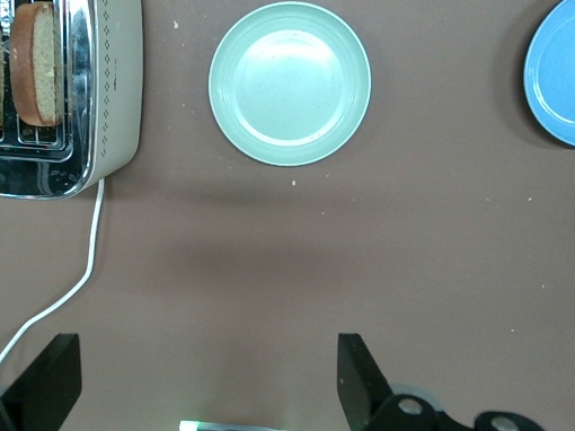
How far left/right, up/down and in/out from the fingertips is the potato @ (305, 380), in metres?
not visible
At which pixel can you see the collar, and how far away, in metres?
not found
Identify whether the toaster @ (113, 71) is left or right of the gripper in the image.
left
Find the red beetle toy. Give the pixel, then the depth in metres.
not in view
